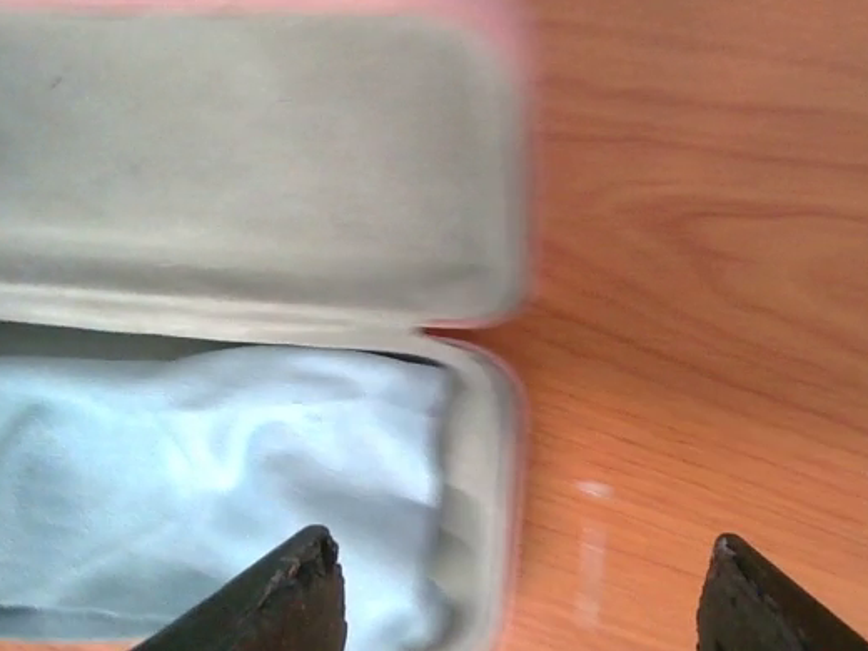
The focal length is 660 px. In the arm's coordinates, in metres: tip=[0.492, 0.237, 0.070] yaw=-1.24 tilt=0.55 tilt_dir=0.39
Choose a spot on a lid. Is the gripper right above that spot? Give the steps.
Lid: pixel (236, 149)
Spot straight below the gripper: (536, 492)
Offset right in the picture ≈ -0.061 m
Offset up in the picture ≈ 0.075 m
Picture right, in the arm's axes = (cos(yaw), sin(yaw)) = (cos(-1.24), sin(-1.24)) = (0.325, -0.946)
Picture up, in the arm's axes = (-sin(yaw), cos(yaw)) = (0.946, 0.325)
Move = offset right * picture right + offset up * picture up = -0.061 * (0.325, -0.946) + 0.075 * (0.946, 0.325) = (0.051, 0.082) m
New position = tip + move = (0.492, 0.237) + (0.051, 0.082) = (0.543, 0.319) m
Length of the move = sqrt(0.051^2 + 0.082^2) = 0.097 m
Lined up (within 0.02 m)? 0.097 >= 0.02, so no
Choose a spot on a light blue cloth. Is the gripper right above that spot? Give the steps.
Light blue cloth: pixel (142, 479)
Spot straight below the gripper: (536, 492)
Offset right in the picture ≈ -0.084 m
Offset up in the picture ≈ 0.006 m
Picture right, in the arm's axes = (cos(yaw), sin(yaw)) = (cos(-1.24), sin(-1.24)) = (0.325, -0.946)
Picture up, in the arm's axes = (-sin(yaw), cos(yaw)) = (0.946, 0.325)
Move = offset right * picture right + offset up * picture up = -0.084 * (0.325, -0.946) + 0.006 * (0.946, 0.325) = (-0.022, 0.081) m
New position = tip + move = (0.492, 0.237) + (-0.022, 0.081) = (0.470, 0.318) m
Length of the move = sqrt((-0.022)^2 + 0.081^2) = 0.084 m
Lined up (within 0.02 m)? 0.084 >= 0.02, so no
